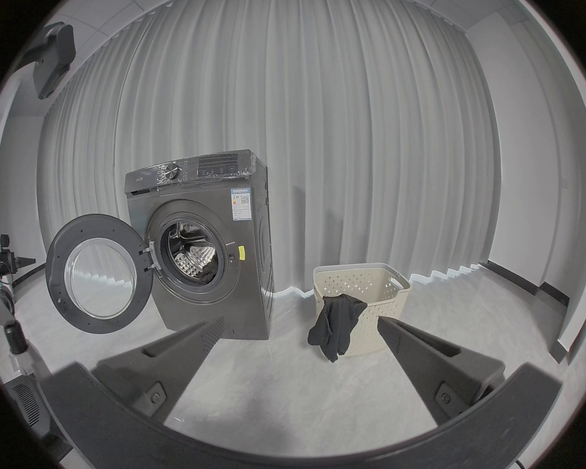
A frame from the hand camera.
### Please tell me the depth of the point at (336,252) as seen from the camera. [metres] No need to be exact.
1.05 m.

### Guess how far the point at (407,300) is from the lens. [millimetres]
932 mm.

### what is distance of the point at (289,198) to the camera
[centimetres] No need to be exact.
100 cm.

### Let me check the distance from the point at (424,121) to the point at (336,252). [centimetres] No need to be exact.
111 cm.

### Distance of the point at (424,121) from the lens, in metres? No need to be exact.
0.77 m.

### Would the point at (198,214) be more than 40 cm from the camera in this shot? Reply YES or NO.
YES.

